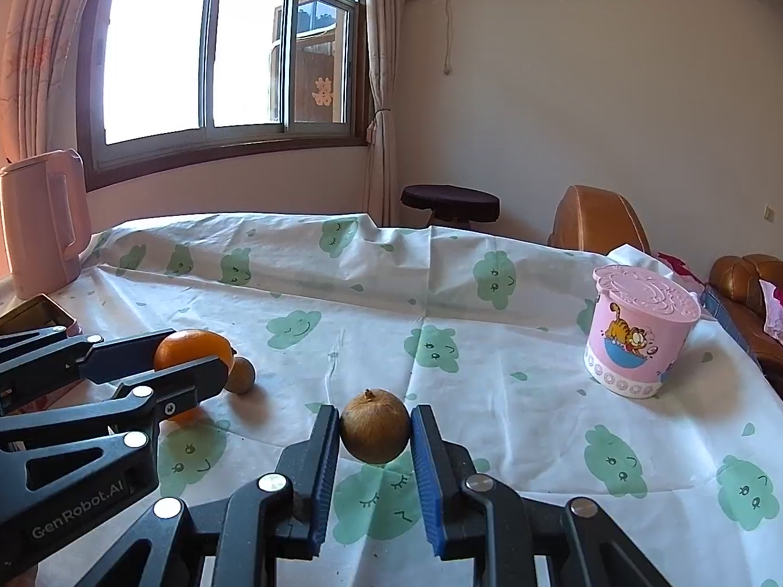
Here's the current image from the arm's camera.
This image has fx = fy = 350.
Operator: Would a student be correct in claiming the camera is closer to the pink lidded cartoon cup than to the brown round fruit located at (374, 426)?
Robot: No.
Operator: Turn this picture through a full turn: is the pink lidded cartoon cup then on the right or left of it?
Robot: Right.
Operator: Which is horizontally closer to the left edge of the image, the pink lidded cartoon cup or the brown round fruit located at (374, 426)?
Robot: The brown round fruit.
